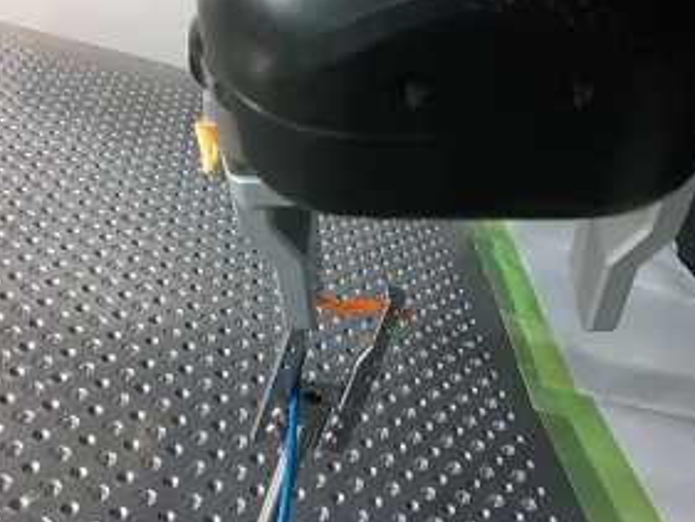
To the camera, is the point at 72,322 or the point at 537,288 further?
the point at 537,288

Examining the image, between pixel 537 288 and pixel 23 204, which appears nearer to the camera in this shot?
pixel 23 204

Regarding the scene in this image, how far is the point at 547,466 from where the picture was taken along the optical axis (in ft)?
1.428

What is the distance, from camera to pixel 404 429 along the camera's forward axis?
42.7 centimetres

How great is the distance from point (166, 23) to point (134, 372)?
0.528 meters

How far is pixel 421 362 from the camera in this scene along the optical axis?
1.597 ft

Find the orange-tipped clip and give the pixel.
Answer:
(357, 362)

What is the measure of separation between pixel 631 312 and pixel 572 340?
0.413 ft

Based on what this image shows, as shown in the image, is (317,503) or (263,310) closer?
(317,503)

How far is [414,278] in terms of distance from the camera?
58.1 cm

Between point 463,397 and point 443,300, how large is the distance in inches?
4.32

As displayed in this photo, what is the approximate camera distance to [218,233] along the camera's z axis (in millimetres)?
553

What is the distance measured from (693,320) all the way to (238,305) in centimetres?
45.8

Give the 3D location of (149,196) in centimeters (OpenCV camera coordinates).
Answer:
(-14.7, -4.8, 57.1)

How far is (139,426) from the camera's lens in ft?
1.232

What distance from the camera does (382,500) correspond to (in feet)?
1.238

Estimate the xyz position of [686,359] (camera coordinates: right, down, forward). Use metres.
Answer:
(0.284, 0.083, 0.616)

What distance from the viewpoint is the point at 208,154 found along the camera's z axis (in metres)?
0.407
